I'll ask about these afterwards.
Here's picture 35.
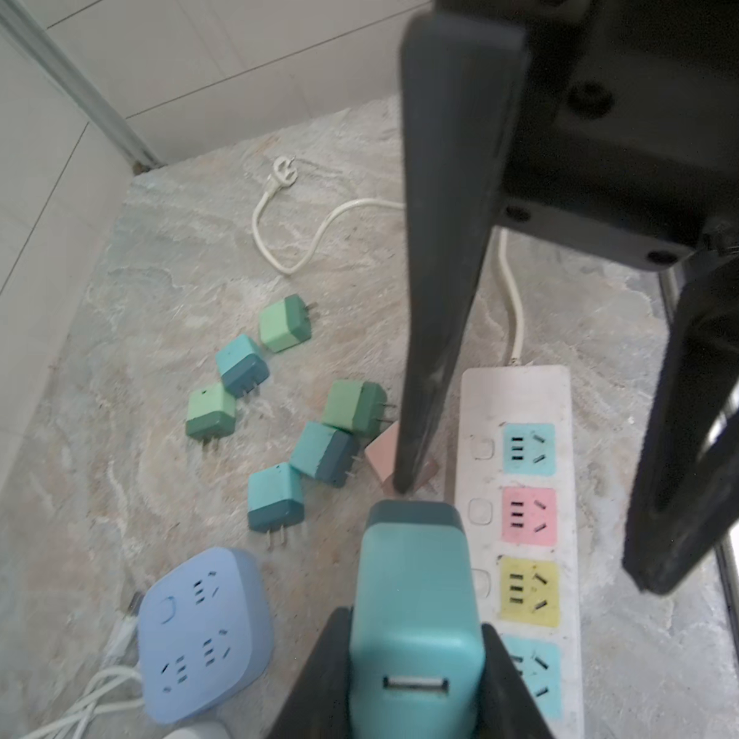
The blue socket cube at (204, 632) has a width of 4.2 in.
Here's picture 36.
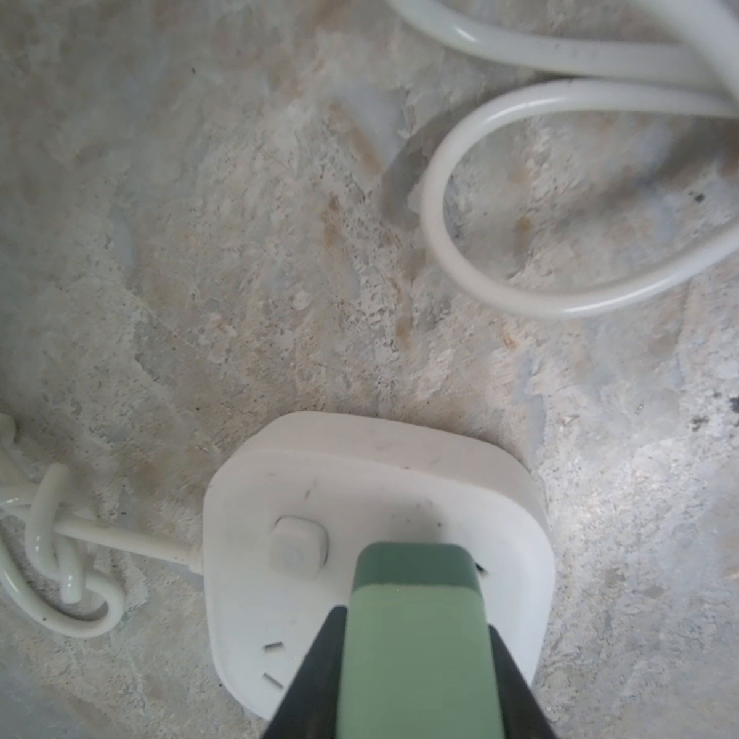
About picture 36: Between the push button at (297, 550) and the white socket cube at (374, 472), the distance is 1.2 in.
